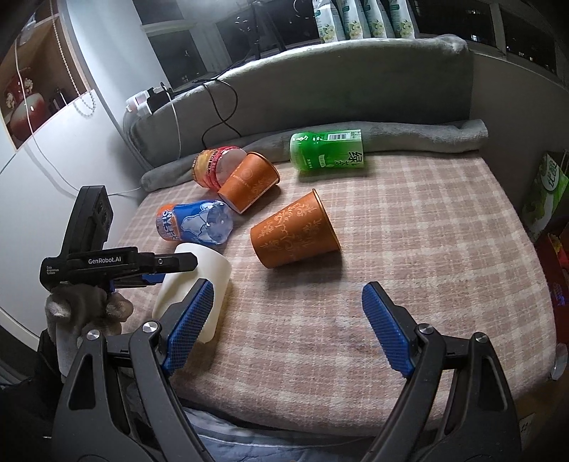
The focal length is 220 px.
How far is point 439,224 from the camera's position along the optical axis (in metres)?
0.22

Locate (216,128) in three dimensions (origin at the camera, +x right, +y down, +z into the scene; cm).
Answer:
(-15.1, -21.1, 42.9)

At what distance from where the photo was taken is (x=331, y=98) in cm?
33.7

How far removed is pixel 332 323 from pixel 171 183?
0.50 metres

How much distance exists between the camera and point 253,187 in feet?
1.04

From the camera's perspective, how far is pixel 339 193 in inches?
12.14

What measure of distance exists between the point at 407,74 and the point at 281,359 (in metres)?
0.44

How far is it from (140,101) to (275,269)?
1.747 ft

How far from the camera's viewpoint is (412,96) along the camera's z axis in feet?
0.94

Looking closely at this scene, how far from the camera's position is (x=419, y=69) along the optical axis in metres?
0.24

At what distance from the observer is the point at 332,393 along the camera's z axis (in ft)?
0.48

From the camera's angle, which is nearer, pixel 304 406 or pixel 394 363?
pixel 394 363

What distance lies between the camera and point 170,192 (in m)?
0.49

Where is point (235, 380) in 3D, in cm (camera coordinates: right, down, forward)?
(-5.1, 15.5, 17.5)

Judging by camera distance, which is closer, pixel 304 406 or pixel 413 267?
pixel 304 406

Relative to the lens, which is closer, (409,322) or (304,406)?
(409,322)

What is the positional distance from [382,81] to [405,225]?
0.25 metres
